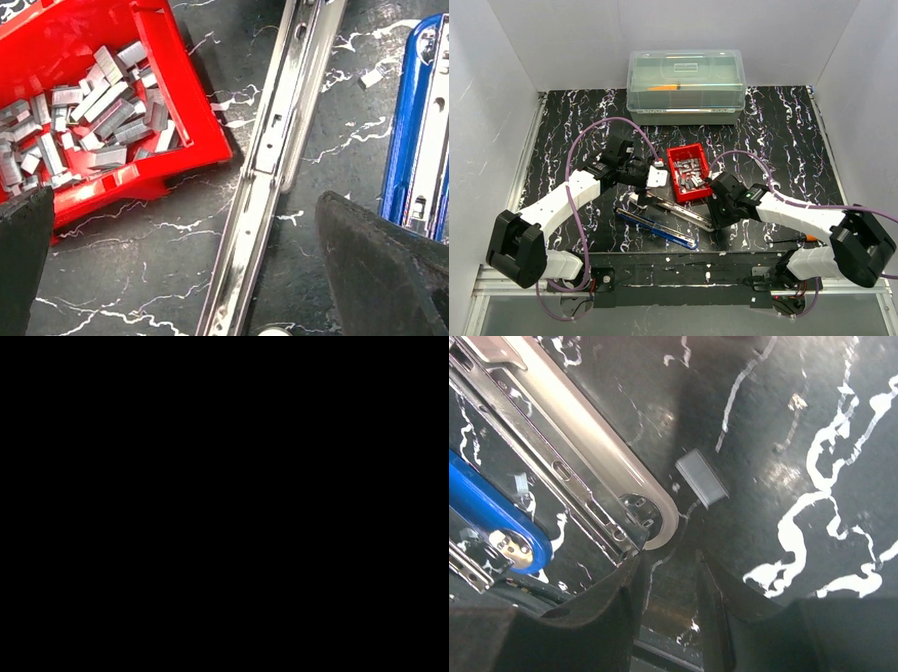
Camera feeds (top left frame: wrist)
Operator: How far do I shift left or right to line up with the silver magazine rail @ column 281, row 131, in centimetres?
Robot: right: 5.6 cm
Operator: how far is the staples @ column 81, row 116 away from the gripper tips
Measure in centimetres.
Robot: approximately 17.9 cm
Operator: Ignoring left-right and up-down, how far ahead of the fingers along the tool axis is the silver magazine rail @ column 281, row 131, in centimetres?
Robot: approximately 9.0 cm
